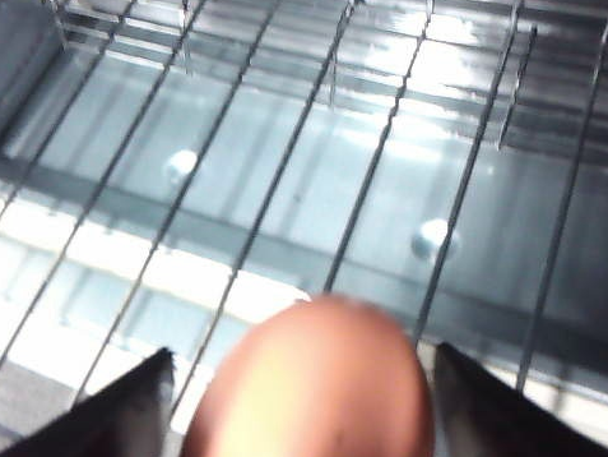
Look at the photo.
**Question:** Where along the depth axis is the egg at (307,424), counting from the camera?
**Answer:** Approximately 0.098 meters

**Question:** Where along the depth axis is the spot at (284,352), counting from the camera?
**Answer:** Approximately 0.109 meters

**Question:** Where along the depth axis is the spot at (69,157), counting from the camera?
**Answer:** Approximately 0.235 meters

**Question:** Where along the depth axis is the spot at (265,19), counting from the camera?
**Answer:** Approximately 0.224 meters

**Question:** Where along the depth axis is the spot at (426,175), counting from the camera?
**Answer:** Approximately 0.210 meters

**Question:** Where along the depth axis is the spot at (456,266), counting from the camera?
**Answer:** Approximately 0.194 meters

